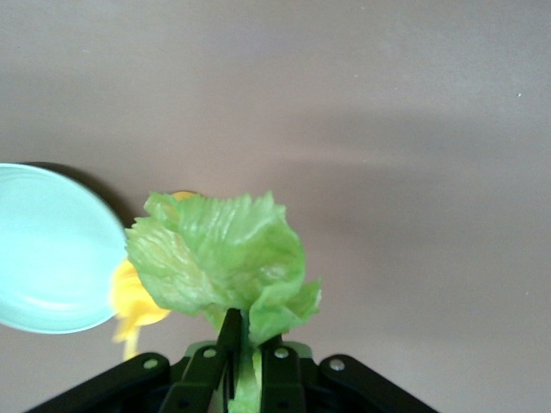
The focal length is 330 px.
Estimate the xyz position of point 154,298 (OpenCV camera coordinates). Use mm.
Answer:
(-57, 42, 153)

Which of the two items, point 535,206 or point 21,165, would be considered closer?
point 21,165

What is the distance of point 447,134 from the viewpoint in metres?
0.322

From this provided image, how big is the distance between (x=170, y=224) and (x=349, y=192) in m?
0.233

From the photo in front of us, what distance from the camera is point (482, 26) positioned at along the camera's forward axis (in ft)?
0.937

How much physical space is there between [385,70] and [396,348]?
34.1cm

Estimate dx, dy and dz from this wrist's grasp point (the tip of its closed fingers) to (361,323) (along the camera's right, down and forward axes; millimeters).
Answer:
(115, 85, 249)

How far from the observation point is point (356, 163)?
1.087ft

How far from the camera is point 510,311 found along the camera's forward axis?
1.355 ft

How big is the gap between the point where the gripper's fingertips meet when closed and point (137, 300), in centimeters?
9.3

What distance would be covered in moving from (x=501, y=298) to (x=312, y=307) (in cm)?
37.2

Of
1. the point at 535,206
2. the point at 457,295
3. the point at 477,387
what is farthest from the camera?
the point at 477,387

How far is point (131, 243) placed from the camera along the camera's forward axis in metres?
0.148

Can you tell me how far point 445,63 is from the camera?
29.6 centimetres

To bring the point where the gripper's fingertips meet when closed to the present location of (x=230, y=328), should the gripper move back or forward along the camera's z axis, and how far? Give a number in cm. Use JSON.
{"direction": "back", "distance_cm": 2.5}

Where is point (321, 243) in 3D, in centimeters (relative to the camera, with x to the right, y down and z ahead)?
(4.8, 3.9, 36.5)

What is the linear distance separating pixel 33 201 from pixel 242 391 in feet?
1.025

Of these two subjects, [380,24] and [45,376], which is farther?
[45,376]

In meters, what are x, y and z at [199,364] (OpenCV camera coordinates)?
(-0.026, 0.052, 0.110)

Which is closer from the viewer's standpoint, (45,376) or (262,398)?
(262,398)

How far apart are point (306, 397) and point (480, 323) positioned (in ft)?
1.337

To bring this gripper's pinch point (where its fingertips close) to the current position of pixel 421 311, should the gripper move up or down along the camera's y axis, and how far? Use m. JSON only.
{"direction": "down", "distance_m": 0.067}

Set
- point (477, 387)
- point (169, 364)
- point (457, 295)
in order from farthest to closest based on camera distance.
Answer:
point (477, 387), point (457, 295), point (169, 364)

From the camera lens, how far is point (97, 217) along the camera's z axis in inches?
13.28

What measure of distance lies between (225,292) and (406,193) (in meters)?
0.258

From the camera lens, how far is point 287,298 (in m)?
0.145

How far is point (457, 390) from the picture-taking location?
0.466 meters
